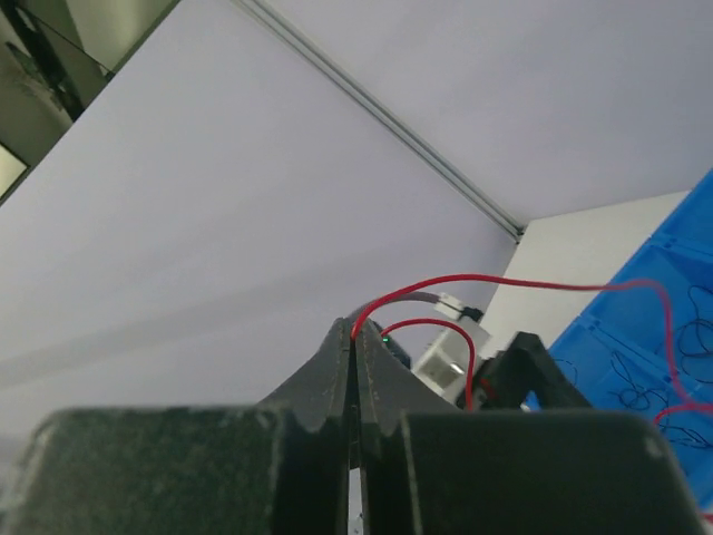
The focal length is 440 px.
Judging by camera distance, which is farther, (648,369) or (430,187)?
(430,187)

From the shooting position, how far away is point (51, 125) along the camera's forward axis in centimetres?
326.0

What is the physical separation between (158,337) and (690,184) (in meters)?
0.998

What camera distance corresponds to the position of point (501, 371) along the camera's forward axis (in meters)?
0.351

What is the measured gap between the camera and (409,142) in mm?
1036

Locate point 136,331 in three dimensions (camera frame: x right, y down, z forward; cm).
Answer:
(-41.4, 10.9, 80.8)

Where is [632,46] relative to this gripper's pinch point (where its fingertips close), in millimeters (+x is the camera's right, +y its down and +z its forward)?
(384, -334, 451)

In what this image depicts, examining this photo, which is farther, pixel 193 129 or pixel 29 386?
pixel 193 129

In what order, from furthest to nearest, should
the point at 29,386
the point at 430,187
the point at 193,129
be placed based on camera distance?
1. the point at 430,187
2. the point at 193,129
3. the point at 29,386

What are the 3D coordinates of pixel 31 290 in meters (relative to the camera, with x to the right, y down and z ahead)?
(-0.566, 0.030, 0.747)

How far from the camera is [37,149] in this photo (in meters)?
3.383

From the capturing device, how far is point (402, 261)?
3.396ft

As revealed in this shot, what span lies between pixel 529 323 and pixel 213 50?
856 mm

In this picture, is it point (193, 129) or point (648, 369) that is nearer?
point (648, 369)

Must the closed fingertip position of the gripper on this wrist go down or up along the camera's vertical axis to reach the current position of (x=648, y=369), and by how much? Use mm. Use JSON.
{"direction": "down", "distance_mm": 98}

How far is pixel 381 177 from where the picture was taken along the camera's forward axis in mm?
1019

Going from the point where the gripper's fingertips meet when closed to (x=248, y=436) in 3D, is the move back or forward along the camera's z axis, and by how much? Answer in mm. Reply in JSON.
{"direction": "back", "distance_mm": 117}

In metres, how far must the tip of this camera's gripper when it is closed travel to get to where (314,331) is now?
0.807

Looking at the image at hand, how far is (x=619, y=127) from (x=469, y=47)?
0.287 meters

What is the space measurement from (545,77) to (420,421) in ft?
2.690

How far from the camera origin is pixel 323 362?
0.101 meters

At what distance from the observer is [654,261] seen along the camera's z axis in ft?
2.056

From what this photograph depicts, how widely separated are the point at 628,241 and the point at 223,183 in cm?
79.0

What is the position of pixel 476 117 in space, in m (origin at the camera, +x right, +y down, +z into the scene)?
(0.241, -0.316, 0.880)

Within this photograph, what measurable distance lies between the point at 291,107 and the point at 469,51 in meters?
0.388

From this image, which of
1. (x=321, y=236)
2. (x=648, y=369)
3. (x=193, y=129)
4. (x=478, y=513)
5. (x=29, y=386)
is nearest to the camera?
(x=478, y=513)

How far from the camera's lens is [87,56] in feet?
9.253
